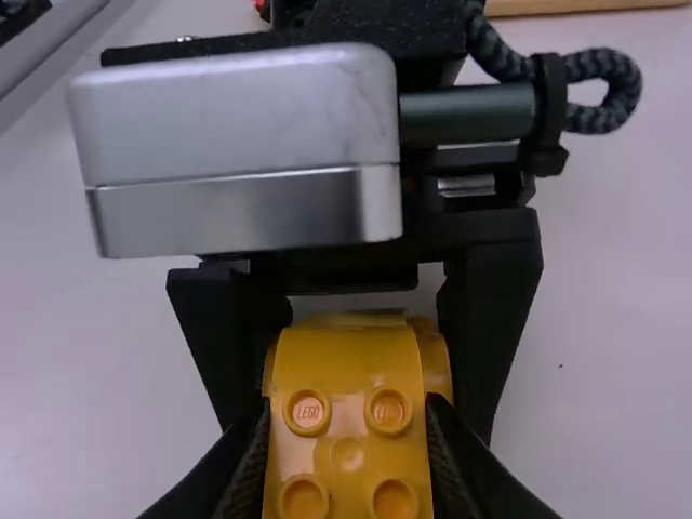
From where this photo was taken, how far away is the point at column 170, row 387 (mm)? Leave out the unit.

167

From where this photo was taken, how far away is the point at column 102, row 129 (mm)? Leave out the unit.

70

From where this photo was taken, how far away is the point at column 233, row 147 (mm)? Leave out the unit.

70

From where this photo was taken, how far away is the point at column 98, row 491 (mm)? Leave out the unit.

144

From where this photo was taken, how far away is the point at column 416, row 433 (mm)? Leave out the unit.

89

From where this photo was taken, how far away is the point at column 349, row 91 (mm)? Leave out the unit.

65

